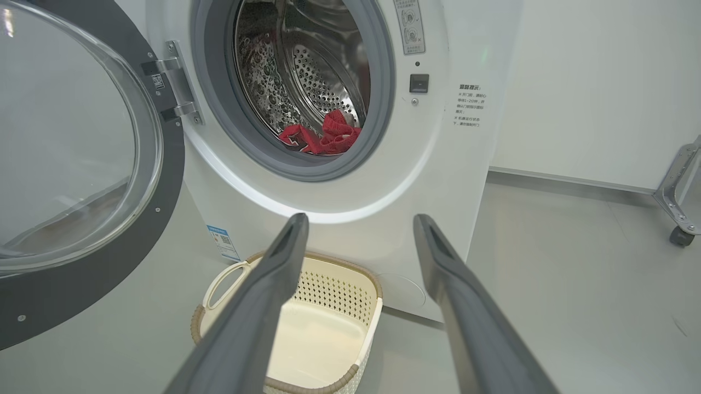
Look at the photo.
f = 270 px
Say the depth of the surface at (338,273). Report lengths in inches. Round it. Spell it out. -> nineteen inches
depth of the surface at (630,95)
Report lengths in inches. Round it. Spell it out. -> twenty-five inches
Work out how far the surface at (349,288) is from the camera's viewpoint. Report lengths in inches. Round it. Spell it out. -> nineteen inches
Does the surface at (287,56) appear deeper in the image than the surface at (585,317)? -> yes
